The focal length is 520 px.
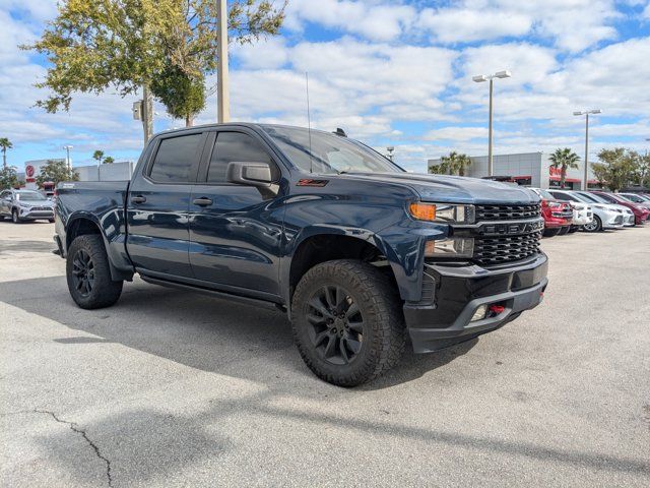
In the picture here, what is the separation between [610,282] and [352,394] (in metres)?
6.21

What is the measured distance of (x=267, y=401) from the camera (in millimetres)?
3428

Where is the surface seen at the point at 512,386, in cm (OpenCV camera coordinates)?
(132, 101, 370)

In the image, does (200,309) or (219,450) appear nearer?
(219,450)

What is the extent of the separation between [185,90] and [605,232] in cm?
1595

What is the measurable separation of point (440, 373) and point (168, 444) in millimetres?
2038

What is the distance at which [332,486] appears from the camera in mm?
2451

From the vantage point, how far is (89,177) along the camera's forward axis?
52344 mm

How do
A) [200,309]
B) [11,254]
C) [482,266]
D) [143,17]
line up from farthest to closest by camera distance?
[11,254] > [143,17] > [200,309] > [482,266]

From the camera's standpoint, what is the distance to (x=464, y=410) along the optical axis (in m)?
3.30

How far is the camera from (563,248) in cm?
1308

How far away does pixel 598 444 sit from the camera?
2.86 meters

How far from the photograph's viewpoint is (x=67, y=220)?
20.1 feet

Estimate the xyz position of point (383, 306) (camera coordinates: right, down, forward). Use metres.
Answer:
(0.38, 0.40, 3.37)

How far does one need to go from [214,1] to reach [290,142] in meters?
8.31

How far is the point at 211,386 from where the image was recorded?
365 centimetres

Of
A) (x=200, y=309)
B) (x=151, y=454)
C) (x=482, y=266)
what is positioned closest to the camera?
(x=151, y=454)

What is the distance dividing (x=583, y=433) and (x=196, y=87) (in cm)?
996

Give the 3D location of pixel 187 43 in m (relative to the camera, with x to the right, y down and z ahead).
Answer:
(-2.85, -4.15, 10.85)

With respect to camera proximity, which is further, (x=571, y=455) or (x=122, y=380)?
(x=122, y=380)

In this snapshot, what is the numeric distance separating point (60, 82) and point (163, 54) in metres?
2.01

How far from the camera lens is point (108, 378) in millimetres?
3797

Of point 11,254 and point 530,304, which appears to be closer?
point 530,304
